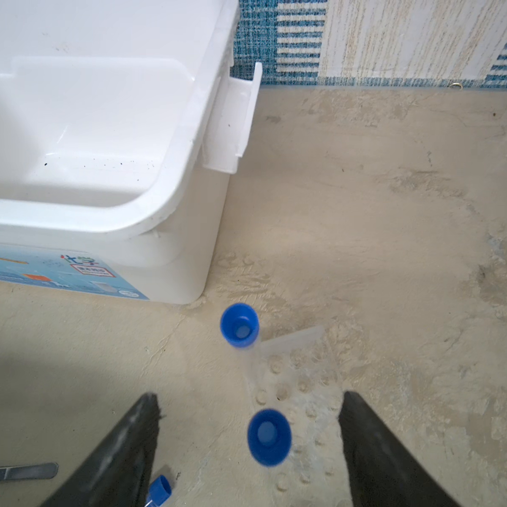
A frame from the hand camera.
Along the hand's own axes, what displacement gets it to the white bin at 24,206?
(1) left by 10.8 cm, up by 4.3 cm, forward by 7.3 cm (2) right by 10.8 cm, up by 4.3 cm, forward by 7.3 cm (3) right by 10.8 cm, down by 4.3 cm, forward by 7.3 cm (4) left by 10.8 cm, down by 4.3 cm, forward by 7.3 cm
(1)
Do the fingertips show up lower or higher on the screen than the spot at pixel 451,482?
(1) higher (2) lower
(1)
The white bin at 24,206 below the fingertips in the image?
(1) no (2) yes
(1)
